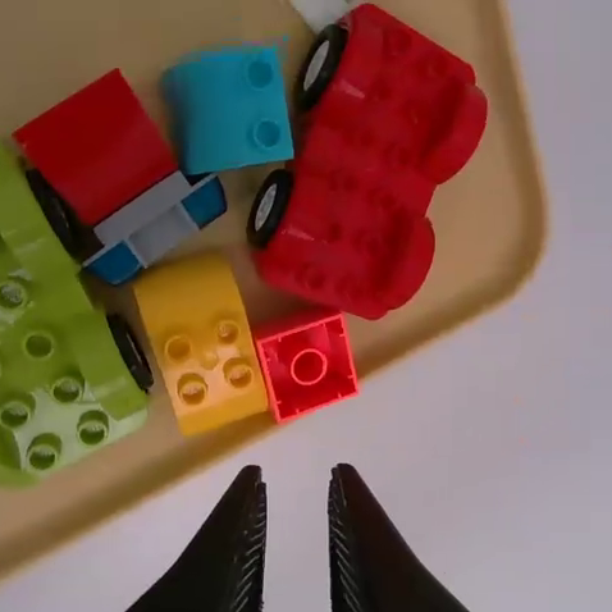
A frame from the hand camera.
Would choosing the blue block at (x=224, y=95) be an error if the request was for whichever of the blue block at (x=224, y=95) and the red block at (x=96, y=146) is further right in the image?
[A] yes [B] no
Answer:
[B] no
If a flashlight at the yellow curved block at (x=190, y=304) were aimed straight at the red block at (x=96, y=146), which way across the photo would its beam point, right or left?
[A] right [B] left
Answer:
[B] left
